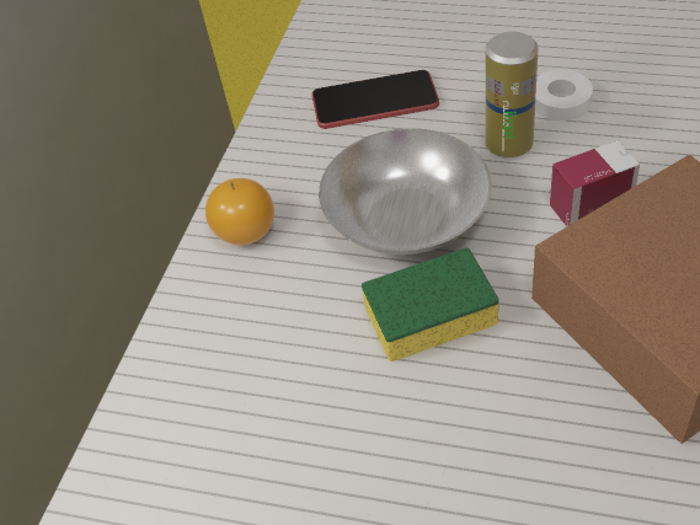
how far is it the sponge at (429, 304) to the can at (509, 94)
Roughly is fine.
25 cm
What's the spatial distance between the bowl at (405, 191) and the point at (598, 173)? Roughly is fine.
21 cm
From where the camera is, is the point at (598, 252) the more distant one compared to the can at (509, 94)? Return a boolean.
false
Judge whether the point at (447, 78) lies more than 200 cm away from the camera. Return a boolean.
false
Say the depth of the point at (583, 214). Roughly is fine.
87 cm
